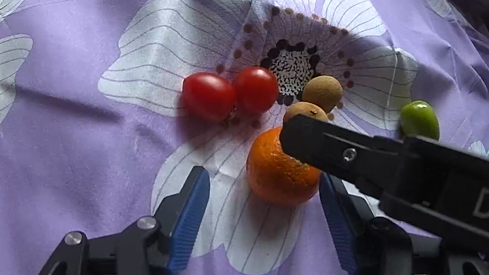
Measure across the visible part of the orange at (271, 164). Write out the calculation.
Real size ~ 3.8 cm
Edges: (253, 143), (304, 201)
Size in pixels = sqrt((304 - 253)**2 + (201 - 143)**2) = 77 px
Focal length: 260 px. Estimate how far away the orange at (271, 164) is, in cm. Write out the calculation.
Depth = focal length * real size / size in pixels = 260 * 3.8 / 77 = 12.8 cm
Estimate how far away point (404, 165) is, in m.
0.059
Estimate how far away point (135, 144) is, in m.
0.103
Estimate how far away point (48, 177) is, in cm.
9.0
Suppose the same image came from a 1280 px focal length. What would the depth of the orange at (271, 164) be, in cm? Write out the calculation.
Depth = focal length * real size / size in pixels = 1280 * 3.8 / 77 = 63.2 cm
